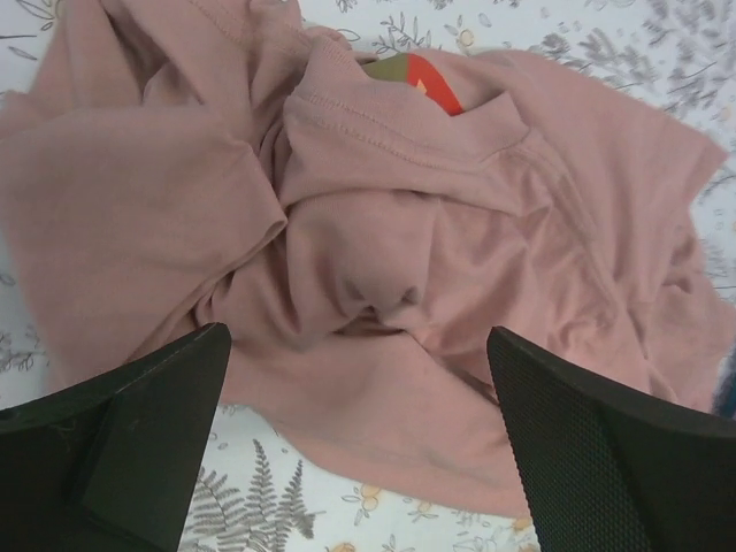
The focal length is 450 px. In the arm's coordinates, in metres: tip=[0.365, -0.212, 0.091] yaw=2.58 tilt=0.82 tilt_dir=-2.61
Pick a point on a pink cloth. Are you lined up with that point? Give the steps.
Pink cloth: pixel (179, 129)
Spot straight below the gripper: (340, 326)
Error right in the picture ≈ -0.049 m
Error up in the picture ≈ 0.066 m
Picture right, in the arm's axes = (cos(yaw), sin(yaw)) = (cos(2.58), sin(2.58)) = (-0.846, 0.533)
Picture up, in the arm's axes = (-sin(yaw), cos(yaw)) = (-0.533, -0.846)
Move = error right · picture right + error up · picture up = -0.049 · (-0.846, 0.533) + 0.066 · (-0.533, -0.846) = (0.006, -0.082) m
Goal = tip + move = (0.365, -0.212) + (0.006, -0.082) = (0.371, -0.294) m
Distance to move = √(0.006² + (-0.082)²) = 0.082 m
Lined up (within 0.02 m)? 0.082 ≥ 0.02, so no
